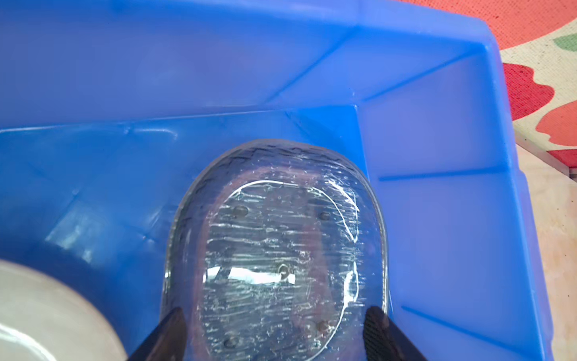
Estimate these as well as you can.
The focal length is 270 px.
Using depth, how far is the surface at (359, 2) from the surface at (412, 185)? 132 millimetres
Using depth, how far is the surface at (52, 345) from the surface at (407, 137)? 214 millimetres
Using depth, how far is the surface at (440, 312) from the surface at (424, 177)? 87 millimetres
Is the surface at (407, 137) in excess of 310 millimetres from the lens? No
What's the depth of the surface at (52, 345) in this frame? 105 millimetres
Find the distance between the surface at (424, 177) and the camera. 184 millimetres
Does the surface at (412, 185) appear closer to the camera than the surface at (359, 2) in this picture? No
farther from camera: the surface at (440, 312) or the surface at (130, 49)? The surface at (440, 312)
